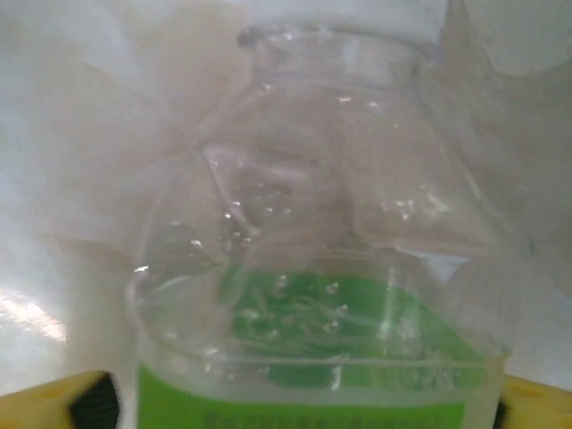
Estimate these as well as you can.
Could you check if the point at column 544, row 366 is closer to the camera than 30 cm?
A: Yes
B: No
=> A: Yes
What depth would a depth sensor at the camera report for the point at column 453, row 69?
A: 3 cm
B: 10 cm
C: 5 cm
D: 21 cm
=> B: 10 cm
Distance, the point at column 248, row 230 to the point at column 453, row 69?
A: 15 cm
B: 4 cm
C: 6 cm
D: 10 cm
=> C: 6 cm
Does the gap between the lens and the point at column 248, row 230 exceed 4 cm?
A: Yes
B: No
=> A: Yes
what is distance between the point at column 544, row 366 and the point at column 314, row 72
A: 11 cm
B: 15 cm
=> A: 11 cm
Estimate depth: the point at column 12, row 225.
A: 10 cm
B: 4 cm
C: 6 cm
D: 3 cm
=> A: 10 cm
